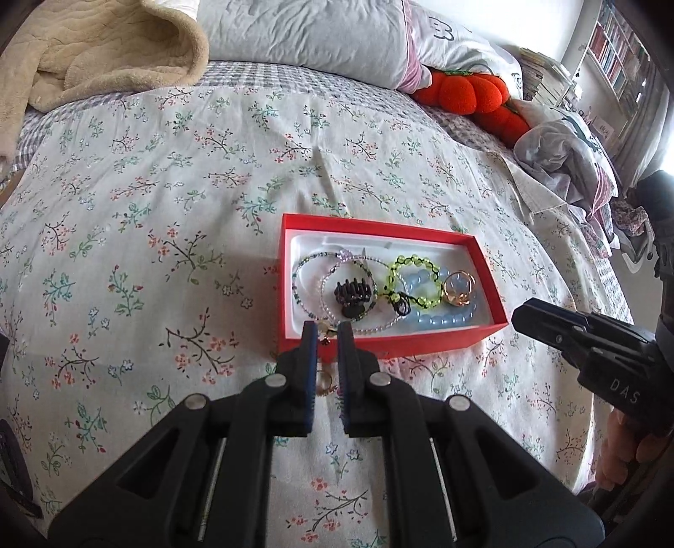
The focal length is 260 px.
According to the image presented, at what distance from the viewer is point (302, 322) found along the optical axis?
0.155m

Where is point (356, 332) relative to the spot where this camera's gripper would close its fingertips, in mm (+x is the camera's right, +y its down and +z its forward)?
(19, 7, 29)

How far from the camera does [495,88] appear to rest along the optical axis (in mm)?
541

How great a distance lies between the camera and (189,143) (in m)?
0.305

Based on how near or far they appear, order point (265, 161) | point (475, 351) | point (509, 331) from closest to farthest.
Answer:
point (475, 351) < point (509, 331) < point (265, 161)

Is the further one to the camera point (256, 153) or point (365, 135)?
point (365, 135)

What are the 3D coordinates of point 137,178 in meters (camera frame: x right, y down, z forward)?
(-0.227, -0.106, 0.239)

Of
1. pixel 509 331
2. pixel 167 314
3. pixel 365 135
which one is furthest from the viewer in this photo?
pixel 365 135

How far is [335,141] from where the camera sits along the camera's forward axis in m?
0.363

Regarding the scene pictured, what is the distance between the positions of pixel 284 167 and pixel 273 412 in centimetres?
30.8

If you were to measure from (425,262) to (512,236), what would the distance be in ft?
0.922

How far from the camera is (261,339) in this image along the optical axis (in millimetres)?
183

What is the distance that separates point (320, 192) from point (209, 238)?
132 mm

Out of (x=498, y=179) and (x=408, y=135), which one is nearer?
(x=408, y=135)

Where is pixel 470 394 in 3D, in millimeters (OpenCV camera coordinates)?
(132, 118, 189)

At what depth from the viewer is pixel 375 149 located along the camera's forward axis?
38.0 cm

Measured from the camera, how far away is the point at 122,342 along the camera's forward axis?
0.141m

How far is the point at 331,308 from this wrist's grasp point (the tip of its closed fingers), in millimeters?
40

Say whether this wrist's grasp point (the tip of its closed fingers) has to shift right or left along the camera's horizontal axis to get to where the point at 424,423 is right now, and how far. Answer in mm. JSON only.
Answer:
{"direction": "right", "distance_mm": 27}

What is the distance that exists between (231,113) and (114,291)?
11.58 inches

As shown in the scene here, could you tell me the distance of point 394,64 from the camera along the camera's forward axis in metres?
0.495

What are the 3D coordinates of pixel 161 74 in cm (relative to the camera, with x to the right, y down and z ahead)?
(-26.9, -31.4, 27.4)

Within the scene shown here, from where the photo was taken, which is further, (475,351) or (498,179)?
(498,179)

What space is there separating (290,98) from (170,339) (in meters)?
0.375

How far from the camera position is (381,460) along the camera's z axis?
0.485ft

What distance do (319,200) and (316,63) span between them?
50.9cm

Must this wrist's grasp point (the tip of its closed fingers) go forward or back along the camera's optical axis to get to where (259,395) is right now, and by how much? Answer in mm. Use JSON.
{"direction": "back", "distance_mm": 62}
